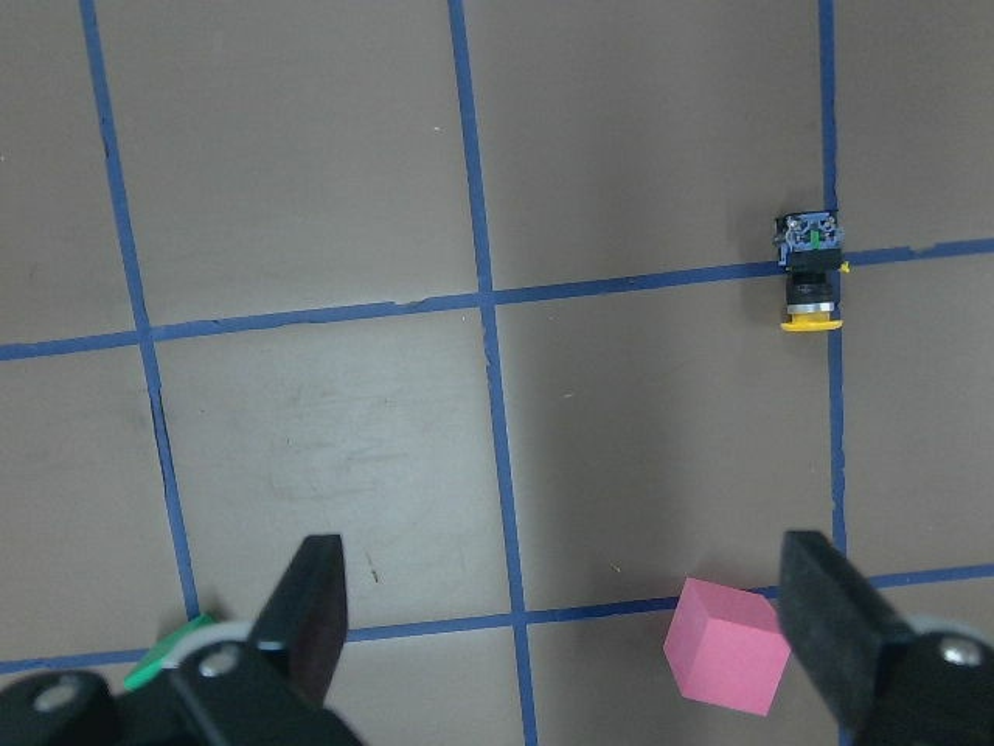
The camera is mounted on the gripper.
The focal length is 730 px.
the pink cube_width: 8.1cm
